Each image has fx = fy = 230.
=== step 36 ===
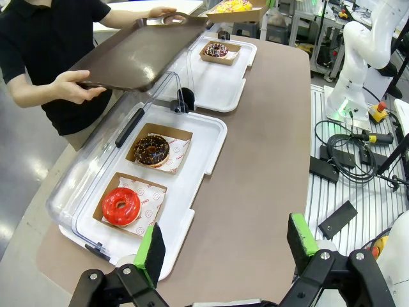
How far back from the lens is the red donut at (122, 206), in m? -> Maybe 0.508 metres.
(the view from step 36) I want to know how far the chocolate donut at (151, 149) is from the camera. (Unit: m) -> 0.596 metres from the camera.
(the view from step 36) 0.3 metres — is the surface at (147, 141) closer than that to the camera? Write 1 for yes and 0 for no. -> 0
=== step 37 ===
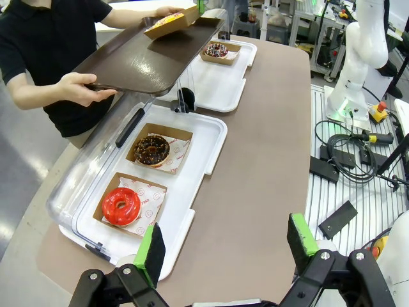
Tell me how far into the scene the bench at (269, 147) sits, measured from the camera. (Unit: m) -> Around 0.629 metres.
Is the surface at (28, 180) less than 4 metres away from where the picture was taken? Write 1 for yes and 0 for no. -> 1
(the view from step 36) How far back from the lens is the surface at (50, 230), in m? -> 0.485 metres, roughly.
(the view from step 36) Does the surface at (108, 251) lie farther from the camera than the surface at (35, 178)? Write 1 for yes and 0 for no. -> 0
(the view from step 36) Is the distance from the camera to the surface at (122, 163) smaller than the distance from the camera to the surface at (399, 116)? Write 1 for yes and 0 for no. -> 1
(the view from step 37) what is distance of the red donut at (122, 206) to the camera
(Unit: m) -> About 0.506 metres.
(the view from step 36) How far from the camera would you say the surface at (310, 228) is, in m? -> The surface at (310, 228) sits about 0.634 metres away.
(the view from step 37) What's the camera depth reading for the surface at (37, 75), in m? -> 0.590 metres.
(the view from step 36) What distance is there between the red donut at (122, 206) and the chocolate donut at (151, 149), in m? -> Roughly 0.169 metres.
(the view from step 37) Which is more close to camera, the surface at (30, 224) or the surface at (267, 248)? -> I'd say the surface at (267, 248).
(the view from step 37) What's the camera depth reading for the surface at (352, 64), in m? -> Estimated at 0.733 metres.
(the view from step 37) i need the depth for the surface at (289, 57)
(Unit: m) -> 0.906 metres or so.
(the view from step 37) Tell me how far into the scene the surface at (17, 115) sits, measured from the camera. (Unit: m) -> Depth: 2.087 metres.
